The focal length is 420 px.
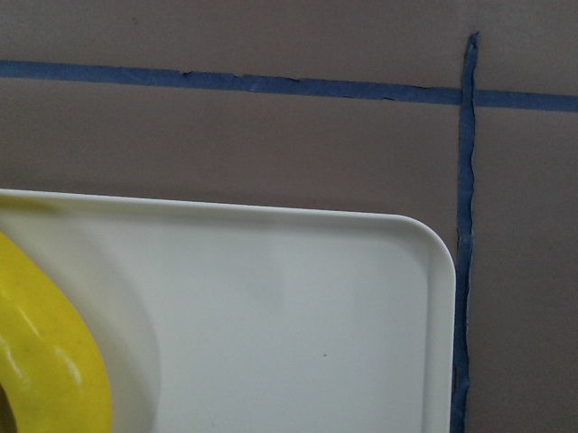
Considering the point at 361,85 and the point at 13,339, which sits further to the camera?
the point at 361,85

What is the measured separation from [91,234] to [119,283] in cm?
3.2

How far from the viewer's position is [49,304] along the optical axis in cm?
21.0

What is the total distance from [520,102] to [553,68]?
0.029m

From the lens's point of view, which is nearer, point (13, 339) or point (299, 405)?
point (13, 339)

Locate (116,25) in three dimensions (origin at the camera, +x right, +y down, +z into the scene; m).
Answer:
(-0.100, -0.112, 0.243)

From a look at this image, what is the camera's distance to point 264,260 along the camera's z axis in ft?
0.774

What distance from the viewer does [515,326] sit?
23.9 centimetres

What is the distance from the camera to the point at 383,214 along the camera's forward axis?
0.232 meters

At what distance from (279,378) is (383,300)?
7.2 centimetres

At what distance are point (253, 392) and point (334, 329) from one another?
5.7 cm

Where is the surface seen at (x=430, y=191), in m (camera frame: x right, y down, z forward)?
(0.081, -0.016, 0.242)

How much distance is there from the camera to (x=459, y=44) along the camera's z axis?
247 millimetres

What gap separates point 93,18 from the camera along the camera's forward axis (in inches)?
9.55

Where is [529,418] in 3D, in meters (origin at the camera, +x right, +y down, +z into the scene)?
(0.136, 0.113, 0.236)

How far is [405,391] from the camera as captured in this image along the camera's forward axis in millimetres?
234

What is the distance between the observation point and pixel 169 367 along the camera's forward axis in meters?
0.231

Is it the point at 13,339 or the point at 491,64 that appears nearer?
the point at 13,339

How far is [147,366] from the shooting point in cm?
23.0

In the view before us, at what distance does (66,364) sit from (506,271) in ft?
0.784

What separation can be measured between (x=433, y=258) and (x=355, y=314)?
5.4 cm
